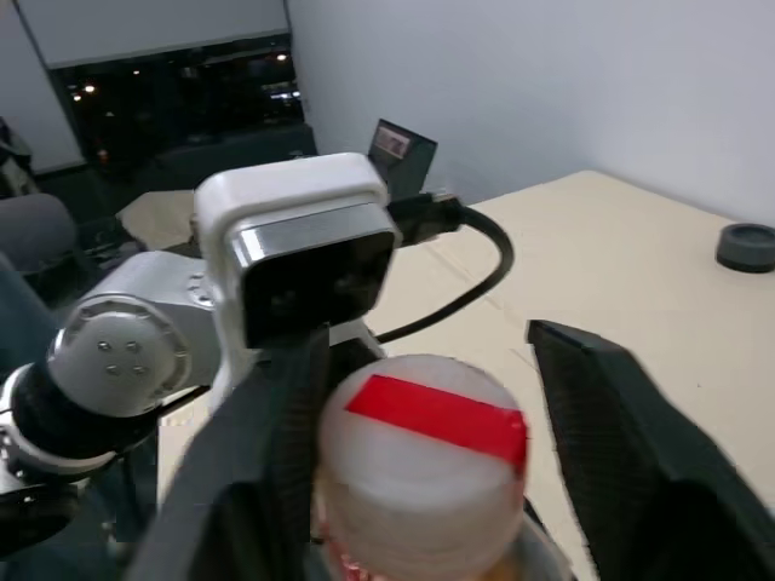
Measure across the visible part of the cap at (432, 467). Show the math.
True size ≈ 3.7 cm
Endpoints: (320, 467), (526, 467)
Size in pixels = 526 - 320 = 206 px
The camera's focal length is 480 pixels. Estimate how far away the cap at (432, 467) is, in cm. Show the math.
Depth = focal length * true size / size in pixels = 480 * 3.7 / 206 = 8.6 cm
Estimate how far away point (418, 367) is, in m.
0.098
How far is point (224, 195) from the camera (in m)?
0.108
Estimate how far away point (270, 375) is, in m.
0.076
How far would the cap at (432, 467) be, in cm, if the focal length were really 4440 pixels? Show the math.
Depth = focal length * true size / size in pixels = 4440 * 3.7 / 206 = 79.7 cm
